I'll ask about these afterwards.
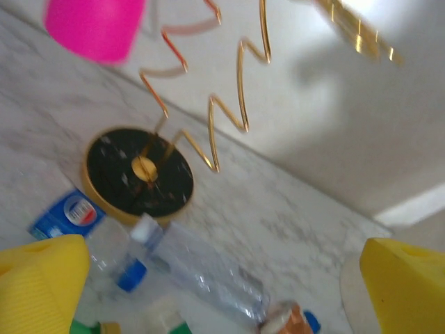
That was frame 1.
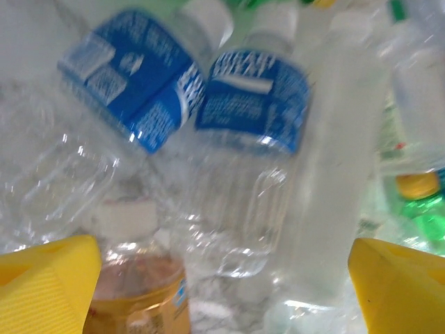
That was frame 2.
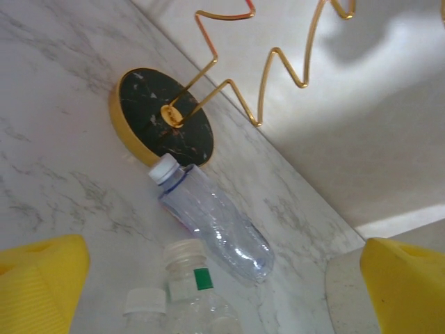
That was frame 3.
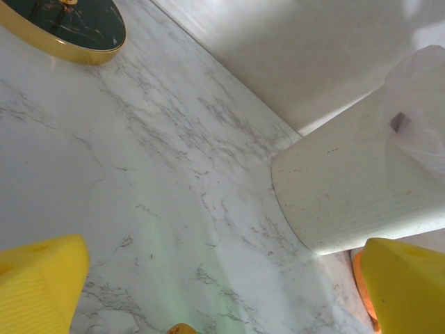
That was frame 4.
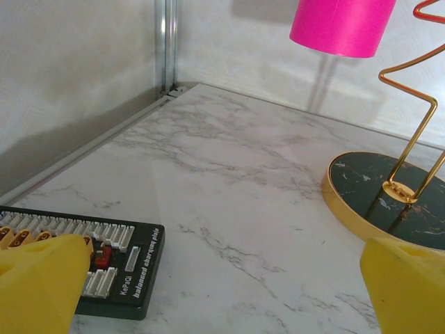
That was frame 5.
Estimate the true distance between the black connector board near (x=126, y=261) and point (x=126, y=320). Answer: About 3.7cm
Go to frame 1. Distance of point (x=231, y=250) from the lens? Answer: About 39.9cm
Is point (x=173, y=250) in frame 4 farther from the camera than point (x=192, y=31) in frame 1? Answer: No
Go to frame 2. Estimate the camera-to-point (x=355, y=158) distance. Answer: About 17.6cm
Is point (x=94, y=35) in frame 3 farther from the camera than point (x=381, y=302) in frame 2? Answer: Yes
